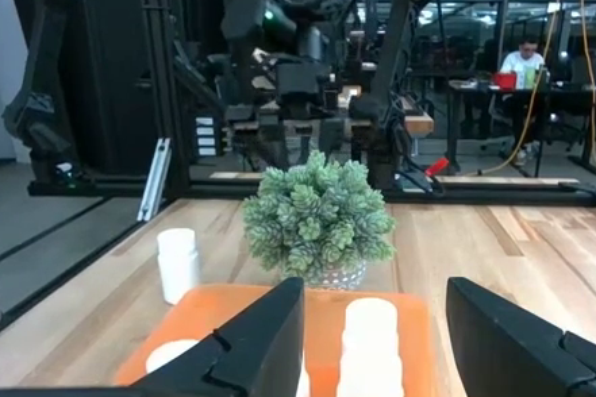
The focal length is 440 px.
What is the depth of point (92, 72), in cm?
300.1
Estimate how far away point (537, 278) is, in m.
0.505
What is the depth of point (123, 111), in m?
3.122
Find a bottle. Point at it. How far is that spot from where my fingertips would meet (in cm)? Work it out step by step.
Where the fingertips would meet: at (385, 303), depth ≈ 10.9 cm
Bottle: at (176, 241), depth ≈ 43.5 cm
Ahead = object depth - fingertip depth = 43.5 - 10.9 = 32.6 cm
Right of the fingertips ≈ -17.5 cm
Down from the fingertips ≈ -0.6 cm
Straight-line distance = sqrt(ahead^2 + right^2 + down^2) = sqrt(32.6^2 + (-17.5)^2 + (-0.6)^2) = 37.0 cm
